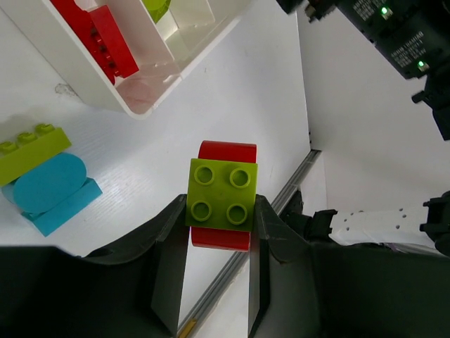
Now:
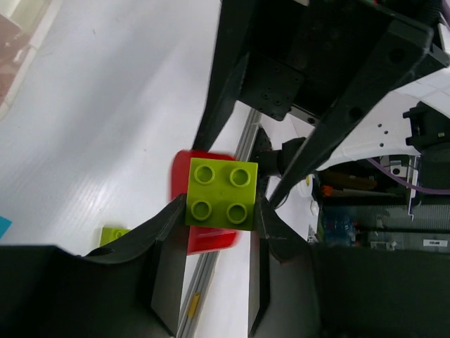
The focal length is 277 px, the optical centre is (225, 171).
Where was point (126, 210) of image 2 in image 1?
hidden
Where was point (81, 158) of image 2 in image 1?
[158, 162]
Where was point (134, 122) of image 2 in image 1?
hidden
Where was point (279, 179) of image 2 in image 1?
hidden
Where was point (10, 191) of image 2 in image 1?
[104, 169]
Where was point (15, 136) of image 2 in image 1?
[125, 128]
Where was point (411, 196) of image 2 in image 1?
hidden
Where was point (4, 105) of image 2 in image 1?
[150, 110]
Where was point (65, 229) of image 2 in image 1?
[124, 214]
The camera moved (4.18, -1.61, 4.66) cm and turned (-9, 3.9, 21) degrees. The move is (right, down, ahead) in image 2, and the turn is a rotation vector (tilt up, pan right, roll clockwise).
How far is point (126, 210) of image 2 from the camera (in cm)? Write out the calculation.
Same point in image 1: hidden, so can't triangulate
Estimated depth: about 36.0 cm
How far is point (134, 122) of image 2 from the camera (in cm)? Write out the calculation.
Same point in image 1: hidden, so can't triangulate
Estimated depth: about 38.2 cm
